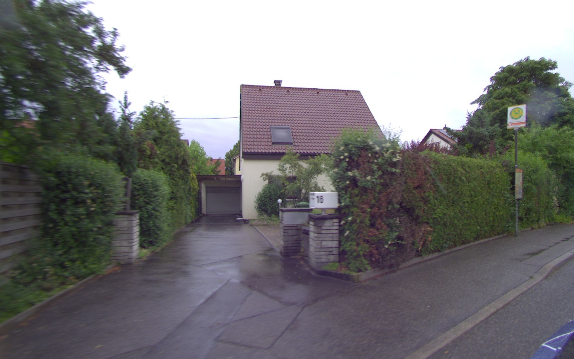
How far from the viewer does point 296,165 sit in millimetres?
17970

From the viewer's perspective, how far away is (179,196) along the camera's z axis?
536 inches

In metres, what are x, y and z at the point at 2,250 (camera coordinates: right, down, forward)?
(-3.63, 0.87, 4.21)

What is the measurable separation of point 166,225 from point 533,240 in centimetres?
1029

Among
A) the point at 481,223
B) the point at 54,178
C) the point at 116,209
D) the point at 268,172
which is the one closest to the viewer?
the point at 54,178

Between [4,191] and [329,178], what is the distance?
181 inches

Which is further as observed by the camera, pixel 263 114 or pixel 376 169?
pixel 263 114

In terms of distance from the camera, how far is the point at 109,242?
6516mm

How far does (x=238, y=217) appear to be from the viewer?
20481 millimetres

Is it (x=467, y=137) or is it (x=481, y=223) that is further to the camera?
(x=467, y=137)

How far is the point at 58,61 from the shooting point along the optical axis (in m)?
2.88

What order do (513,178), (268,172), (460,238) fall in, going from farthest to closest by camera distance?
(268,172) → (513,178) → (460,238)

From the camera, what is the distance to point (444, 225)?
21.2 ft

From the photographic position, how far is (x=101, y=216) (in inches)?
234

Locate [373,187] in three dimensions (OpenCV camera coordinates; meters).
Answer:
(1.38, 0.13, 5.25)

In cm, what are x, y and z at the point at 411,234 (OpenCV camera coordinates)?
(254, 109, 667)

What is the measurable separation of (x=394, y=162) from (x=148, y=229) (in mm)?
6323

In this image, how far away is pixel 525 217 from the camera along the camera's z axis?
34.6 ft

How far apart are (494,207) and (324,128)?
43.8ft

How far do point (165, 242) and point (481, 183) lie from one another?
840 centimetres

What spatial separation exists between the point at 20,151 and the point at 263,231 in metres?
8.22

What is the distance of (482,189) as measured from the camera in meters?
7.59
